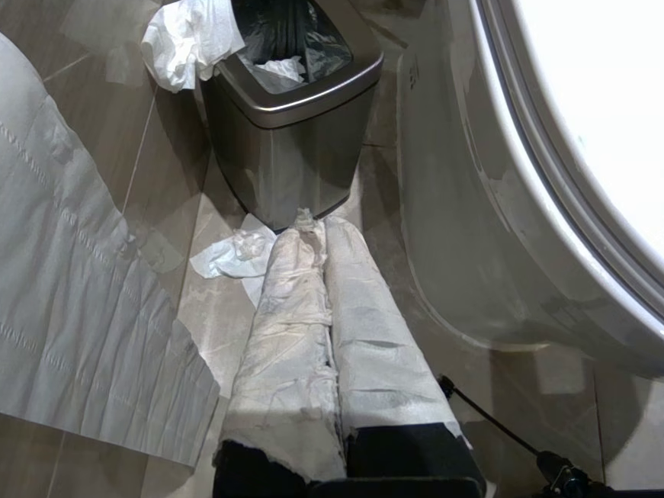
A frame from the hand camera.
**Question:** How far is the surface at <584, 177> from me, looking through this camera?
**Answer:** about 330 mm

**Question:** How far is the surface at <263, 218> from me, looking through this camera?
**Answer:** about 757 mm

**Question:** How far is the surface at <48, 20> from me, looking through this camera?
**Answer:** about 313 mm

**Question:** How far is the surface at <637, 497> from me, looking through this camera?
**Answer:** about 454 mm

**Question:** How far is the surface at <229, 258> from me, looking through this camera?
**Answer:** about 765 mm

